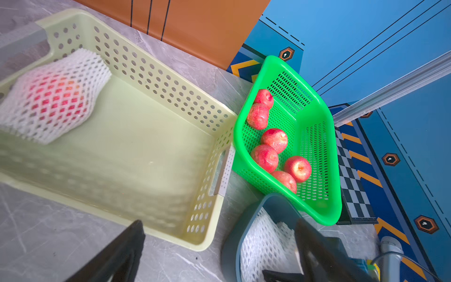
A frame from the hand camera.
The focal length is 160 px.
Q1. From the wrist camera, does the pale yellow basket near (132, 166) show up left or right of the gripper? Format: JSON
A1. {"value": "left"}

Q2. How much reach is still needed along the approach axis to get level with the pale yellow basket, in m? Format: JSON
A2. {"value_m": 0.141}

